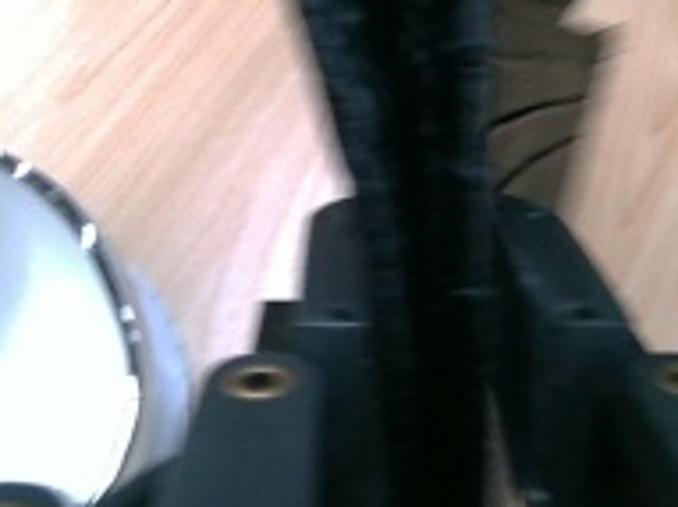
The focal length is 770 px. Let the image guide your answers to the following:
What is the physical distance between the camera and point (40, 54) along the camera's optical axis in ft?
1.052

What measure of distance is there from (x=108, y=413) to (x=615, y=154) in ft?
0.727

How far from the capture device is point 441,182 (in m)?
0.089

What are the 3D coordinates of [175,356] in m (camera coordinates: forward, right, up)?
(0.254, -0.053, -0.033)

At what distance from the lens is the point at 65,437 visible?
0.236 m

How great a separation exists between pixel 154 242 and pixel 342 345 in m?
0.219

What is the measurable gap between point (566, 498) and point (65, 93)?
0.937 ft

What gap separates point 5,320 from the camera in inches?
9.61

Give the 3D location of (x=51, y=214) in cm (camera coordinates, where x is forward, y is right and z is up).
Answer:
(19.4, -7.2, 1.0)

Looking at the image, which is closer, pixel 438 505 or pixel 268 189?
pixel 438 505

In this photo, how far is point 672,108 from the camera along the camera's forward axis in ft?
1.060

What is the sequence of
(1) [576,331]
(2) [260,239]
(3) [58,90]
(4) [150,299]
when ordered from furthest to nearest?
1. (3) [58,90]
2. (2) [260,239]
3. (4) [150,299]
4. (1) [576,331]

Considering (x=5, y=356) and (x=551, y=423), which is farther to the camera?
(x=5, y=356)

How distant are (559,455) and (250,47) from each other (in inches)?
11.07

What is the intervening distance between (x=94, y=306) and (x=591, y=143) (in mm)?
210

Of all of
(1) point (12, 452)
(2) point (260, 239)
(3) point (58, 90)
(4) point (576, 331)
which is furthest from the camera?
(3) point (58, 90)

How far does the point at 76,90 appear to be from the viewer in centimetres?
31.4

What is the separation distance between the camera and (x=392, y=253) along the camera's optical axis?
87 mm

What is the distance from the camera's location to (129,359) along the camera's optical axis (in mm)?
191

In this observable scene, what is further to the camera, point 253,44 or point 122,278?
point 253,44

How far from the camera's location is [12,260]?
0.778ft

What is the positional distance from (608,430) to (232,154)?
0.248 m

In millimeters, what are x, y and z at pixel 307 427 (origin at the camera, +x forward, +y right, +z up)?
(64, -3, -14)
